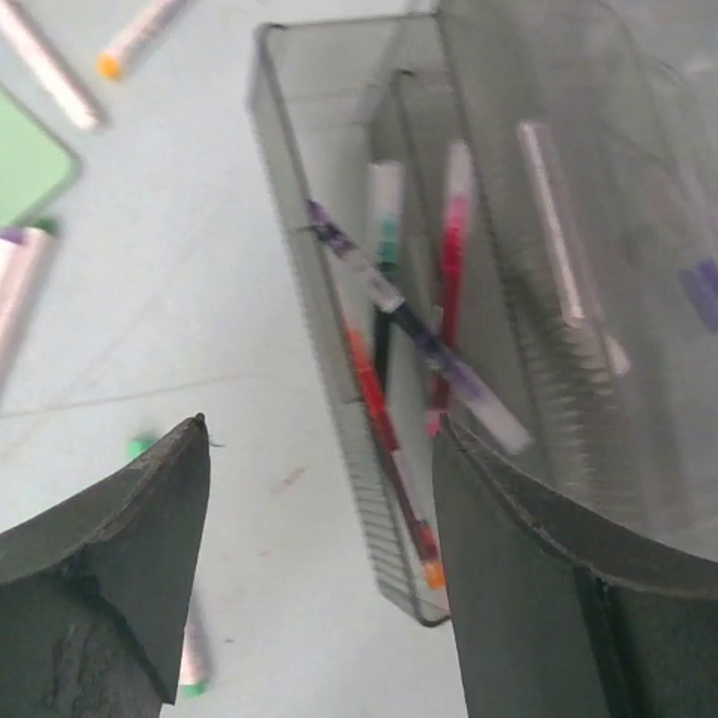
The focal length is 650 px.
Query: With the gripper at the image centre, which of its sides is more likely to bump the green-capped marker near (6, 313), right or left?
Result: left
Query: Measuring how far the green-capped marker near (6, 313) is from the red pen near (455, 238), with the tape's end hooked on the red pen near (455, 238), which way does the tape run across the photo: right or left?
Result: left
